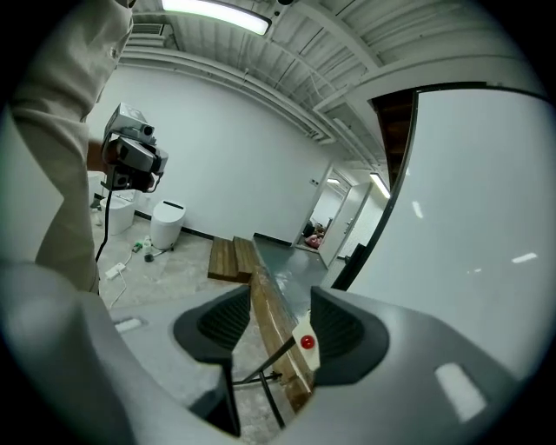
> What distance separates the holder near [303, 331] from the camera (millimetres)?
around 243 mm
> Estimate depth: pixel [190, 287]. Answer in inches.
around 44.1 in
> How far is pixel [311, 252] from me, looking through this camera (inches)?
around 125.8 in
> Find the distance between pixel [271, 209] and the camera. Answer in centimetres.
around 243.4 cm
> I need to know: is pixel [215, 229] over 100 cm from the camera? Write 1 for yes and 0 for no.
1
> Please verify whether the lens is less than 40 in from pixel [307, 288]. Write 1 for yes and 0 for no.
0
